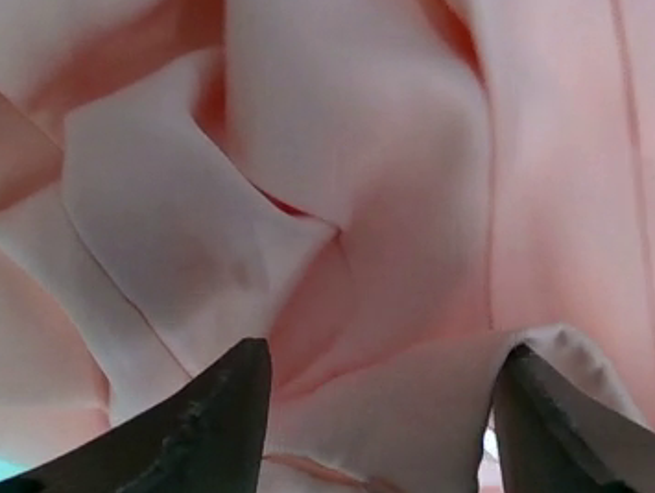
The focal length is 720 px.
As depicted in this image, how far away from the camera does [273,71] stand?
0.528 feet

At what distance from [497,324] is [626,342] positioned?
0.036 metres

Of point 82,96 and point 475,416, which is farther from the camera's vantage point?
point 82,96

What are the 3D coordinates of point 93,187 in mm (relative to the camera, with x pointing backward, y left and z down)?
(-158, 49, -13)

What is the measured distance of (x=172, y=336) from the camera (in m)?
0.163

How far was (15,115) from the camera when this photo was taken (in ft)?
0.529

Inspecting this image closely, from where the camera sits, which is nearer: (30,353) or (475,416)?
(475,416)

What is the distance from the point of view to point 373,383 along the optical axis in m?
0.152

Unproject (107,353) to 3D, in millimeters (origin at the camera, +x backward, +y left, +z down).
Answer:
(-158, 47, 23)

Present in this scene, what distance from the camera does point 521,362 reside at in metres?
0.123

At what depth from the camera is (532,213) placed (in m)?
0.173

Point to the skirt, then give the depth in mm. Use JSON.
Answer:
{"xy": [530, 98], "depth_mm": 167}

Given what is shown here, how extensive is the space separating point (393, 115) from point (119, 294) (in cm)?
7.2

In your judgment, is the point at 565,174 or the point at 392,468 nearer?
the point at 392,468

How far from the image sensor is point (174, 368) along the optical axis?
164 millimetres

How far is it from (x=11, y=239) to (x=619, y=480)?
126 millimetres

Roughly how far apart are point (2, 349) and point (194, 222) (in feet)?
0.163

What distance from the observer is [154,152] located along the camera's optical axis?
0.159 meters
